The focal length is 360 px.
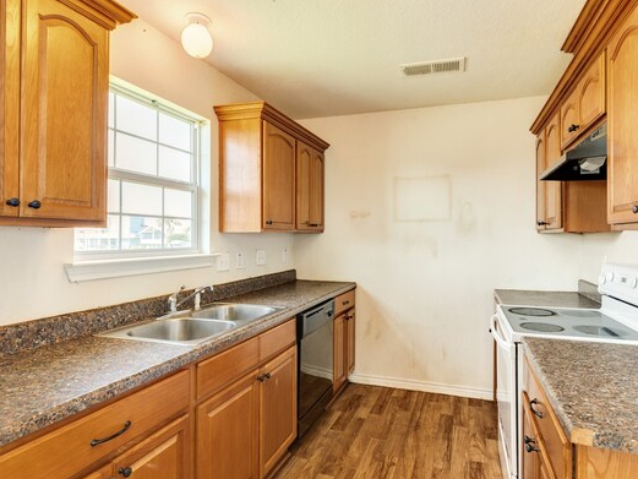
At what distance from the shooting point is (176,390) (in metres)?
1.32

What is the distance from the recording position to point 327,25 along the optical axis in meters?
1.87

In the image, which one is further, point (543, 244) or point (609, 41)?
point (543, 244)

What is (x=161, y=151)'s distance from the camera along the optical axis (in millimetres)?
2185

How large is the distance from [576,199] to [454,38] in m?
1.19

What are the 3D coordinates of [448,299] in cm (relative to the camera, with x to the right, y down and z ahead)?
(111, 51, 295)

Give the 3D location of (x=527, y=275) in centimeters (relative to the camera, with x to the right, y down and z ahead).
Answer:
(167, 28, 274)

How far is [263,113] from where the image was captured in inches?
93.5

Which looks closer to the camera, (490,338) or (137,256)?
(137,256)

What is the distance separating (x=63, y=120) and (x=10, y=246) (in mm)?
528

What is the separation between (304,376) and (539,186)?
7.19ft

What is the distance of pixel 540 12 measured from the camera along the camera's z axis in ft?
5.51

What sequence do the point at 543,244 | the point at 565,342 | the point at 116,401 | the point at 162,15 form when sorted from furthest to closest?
1. the point at 543,244
2. the point at 162,15
3. the point at 565,342
4. the point at 116,401

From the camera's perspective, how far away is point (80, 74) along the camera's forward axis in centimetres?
131

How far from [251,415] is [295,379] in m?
0.46

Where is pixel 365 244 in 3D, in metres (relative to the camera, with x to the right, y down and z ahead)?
(0.44, 0.04, 3.24)

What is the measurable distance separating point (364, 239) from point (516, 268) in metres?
1.29

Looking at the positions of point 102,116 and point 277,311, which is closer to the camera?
point 102,116

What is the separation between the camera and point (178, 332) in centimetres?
193

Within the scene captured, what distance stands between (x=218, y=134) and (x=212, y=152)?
0.48 ft

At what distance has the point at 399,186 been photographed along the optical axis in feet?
10.2

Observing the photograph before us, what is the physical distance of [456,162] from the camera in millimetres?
2923

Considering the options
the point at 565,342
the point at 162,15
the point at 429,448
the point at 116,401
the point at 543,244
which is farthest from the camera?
the point at 543,244
